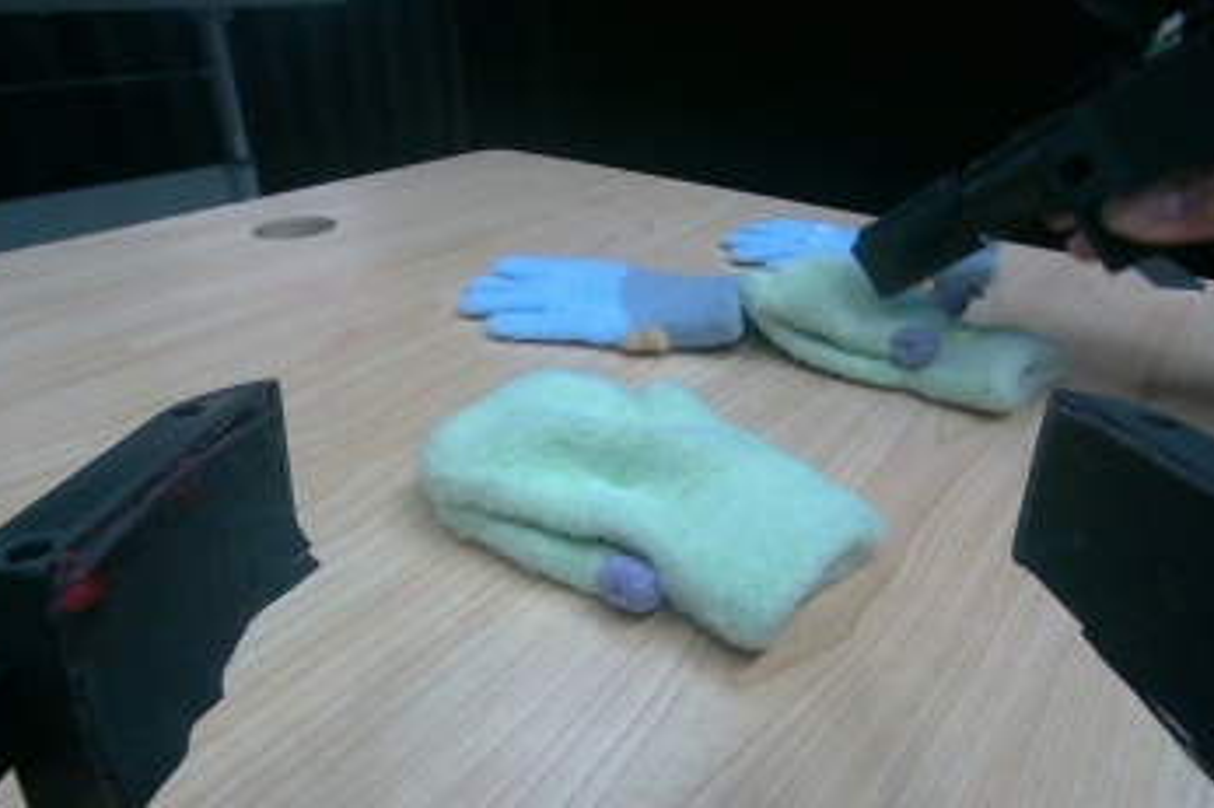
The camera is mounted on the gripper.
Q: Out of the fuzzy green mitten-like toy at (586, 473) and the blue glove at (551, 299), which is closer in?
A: the fuzzy green mitten-like toy
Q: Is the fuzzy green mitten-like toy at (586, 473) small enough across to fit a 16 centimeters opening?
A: yes
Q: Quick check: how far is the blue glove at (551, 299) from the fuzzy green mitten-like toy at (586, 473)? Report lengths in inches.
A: 5.8 inches
